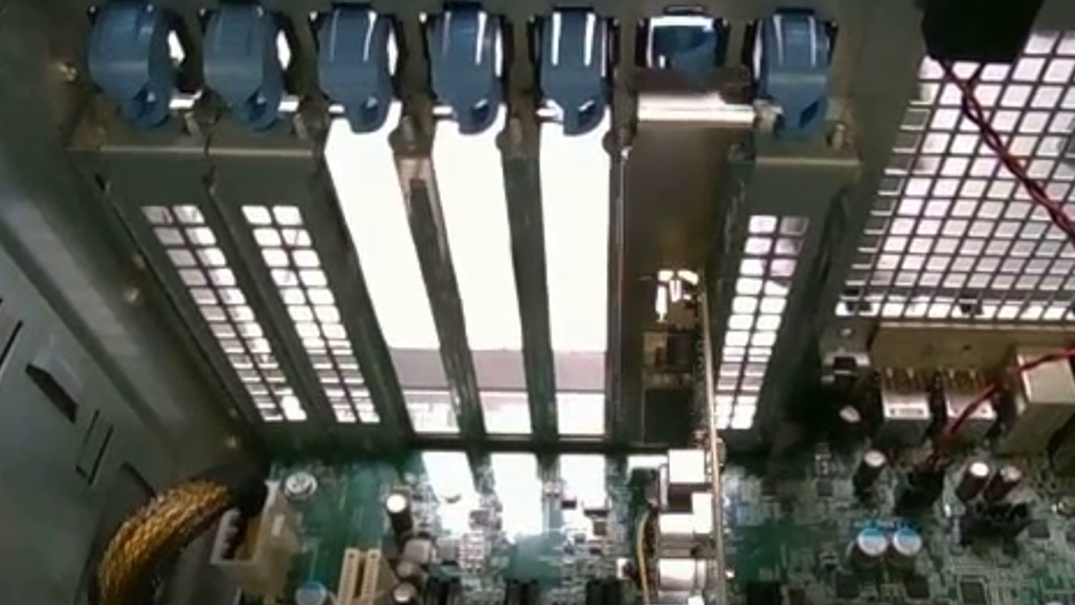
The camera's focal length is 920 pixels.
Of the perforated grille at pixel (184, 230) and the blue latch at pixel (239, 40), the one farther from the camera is the perforated grille.
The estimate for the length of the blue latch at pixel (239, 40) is 2 centimetres.
